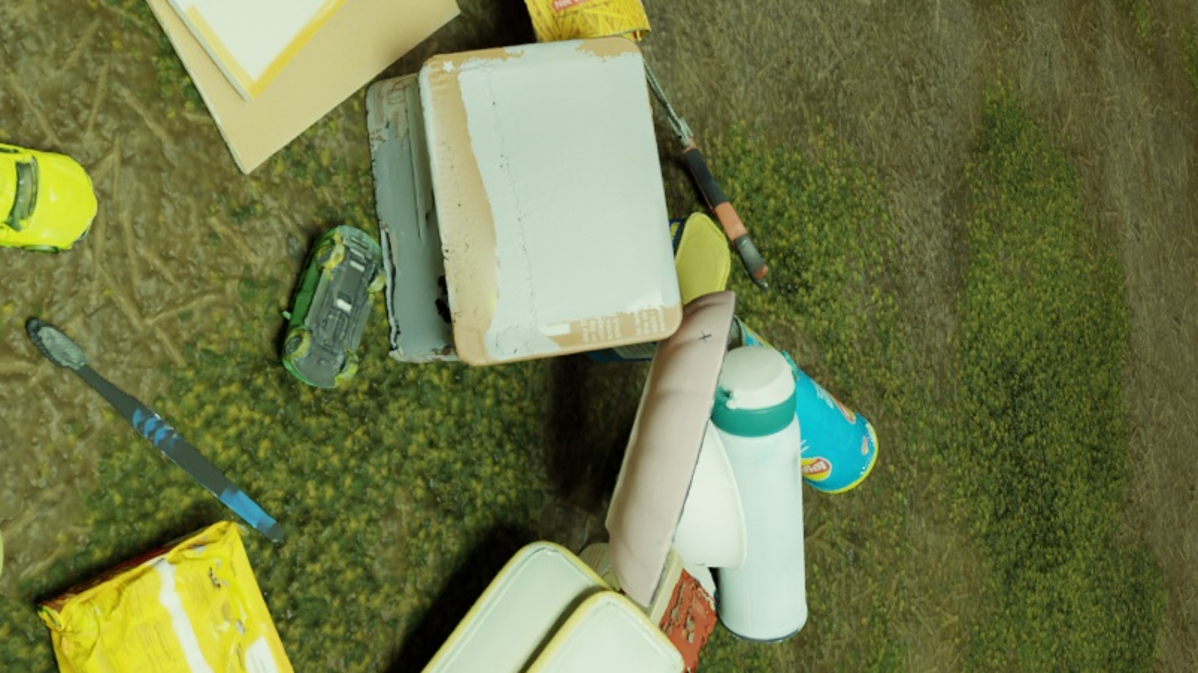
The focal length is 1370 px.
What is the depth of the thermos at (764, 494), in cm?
98.5
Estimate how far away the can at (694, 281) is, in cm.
94.7
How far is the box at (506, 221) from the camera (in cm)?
80.3
